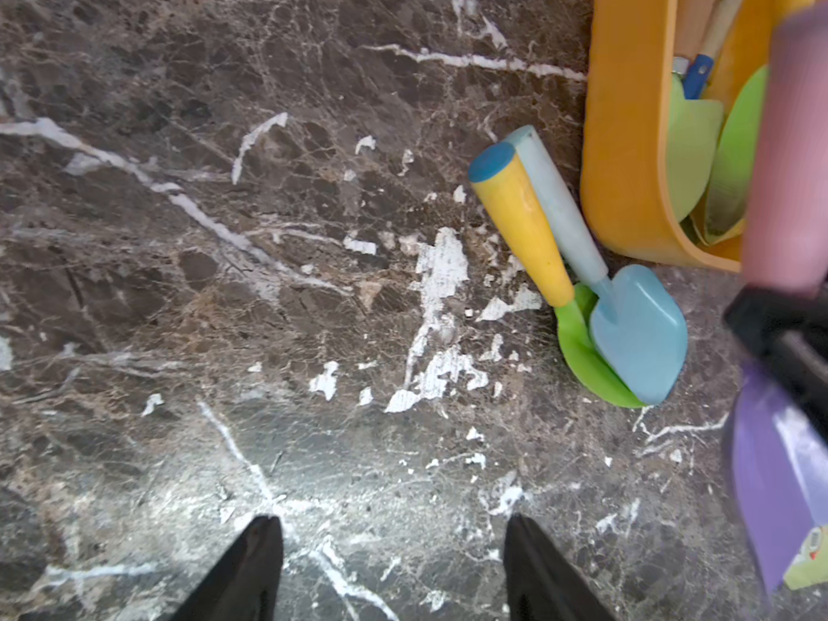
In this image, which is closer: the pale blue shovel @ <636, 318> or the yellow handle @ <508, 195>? the yellow handle
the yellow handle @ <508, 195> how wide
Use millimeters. 22 mm
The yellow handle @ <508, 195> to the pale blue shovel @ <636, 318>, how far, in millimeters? 148 mm
